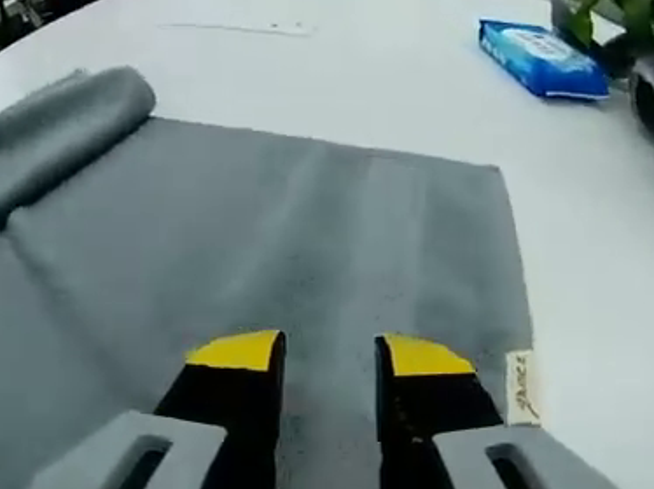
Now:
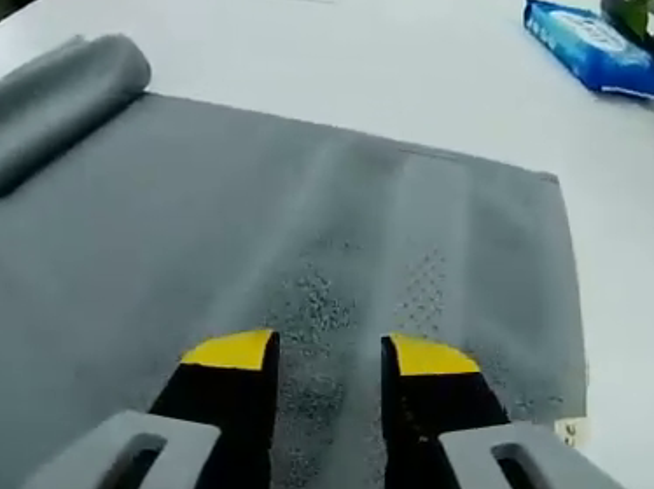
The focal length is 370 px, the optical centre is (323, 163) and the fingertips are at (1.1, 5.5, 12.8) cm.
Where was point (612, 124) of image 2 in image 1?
[561, 125]
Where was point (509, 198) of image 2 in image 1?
[459, 188]
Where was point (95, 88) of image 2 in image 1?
[104, 115]
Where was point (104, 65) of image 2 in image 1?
[111, 95]
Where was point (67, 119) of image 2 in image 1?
[78, 143]
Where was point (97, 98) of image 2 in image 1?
[107, 124]
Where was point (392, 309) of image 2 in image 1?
[366, 298]
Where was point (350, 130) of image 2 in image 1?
[327, 141]
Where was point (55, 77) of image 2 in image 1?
[61, 107]
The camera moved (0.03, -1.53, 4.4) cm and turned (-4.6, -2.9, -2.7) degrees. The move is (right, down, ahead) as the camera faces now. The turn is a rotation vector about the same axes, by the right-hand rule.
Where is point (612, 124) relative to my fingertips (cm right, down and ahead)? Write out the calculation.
In image 1: (561, 125)
Lens distortion: too large to triangulate
Depth ≈ 23.6 cm
Right of the camera ≈ 23.9 cm
Down from the camera ≈ -3.2 cm
Offset = (right, down, depth) − fingertips = (23.9, -3.2, 23.6) − (1.1, 5.5, 12.8) = (22.8, -8.7, 10.8) cm
Would closing now pinch that exact spot? no
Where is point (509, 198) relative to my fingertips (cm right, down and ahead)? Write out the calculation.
In image 1: (459, 188)
Lens distortion: noticeable, but triangulation still works here
Without the rotation = (459, 188) rotated by (4.6, 2.9, 2.7) degrees = (480, 165)
Parallax in y = 165 − 198 = -33 px
Pixels from centre = 165 − 163 = 2 px
Depth = (focal length × move down − pixels from centre × move ahead) / parallax = (370 × (-1.53) − 2 × 4.4) / (-33) = (-566.1 − 8.8) / (-33) = -574.9 / (-33) = 17.4 cm
Right of the camera ≈ 9.6 cm
Down from the camera ≈ 1.8 cm
Offset = (right, down, depth) − fingertips = (9.6, 1.8, 17.4) − (1.1, 5.5, 12.8) = (8.5, -3.7, 4.6) cm
Would closing now pinch that exact spot? no
